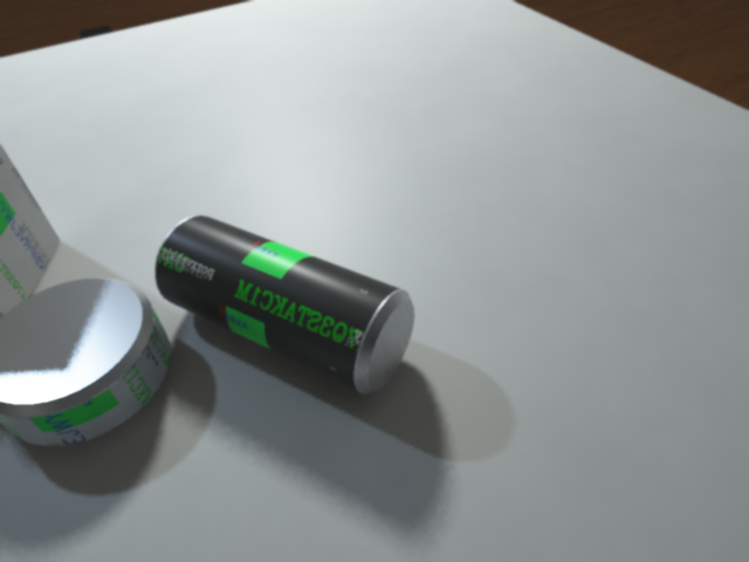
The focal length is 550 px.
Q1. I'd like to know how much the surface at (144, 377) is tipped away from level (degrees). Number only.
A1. 90

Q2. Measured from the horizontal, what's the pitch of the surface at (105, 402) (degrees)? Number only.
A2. 90

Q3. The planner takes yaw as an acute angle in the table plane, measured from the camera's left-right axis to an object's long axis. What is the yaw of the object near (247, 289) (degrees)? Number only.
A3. 30

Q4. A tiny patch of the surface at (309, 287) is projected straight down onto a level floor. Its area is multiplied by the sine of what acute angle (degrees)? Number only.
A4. 78

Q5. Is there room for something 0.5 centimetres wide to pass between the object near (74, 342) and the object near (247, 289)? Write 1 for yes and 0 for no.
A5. 1

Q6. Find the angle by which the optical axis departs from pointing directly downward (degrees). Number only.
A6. 45

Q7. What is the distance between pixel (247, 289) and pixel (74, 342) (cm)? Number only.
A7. 8.6

